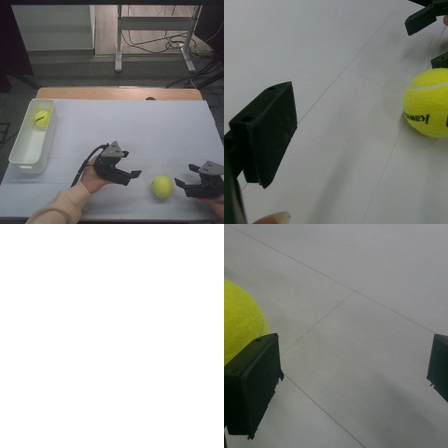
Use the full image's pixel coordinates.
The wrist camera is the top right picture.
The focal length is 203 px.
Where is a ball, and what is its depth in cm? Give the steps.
Position in the image: (431, 102)
Endpoints: (421, 133), (444, 68)
Size in the image = √((444 − 421)² + (133 − 68)²) = 69 px
Physical size ≈ 6.3 cm
Depth = focal length × physical size / size in the image = 203 × 6.3 / 69 = 18.5 cm
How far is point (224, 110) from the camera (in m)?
0.188
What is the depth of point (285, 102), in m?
0.093
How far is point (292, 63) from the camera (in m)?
0.240
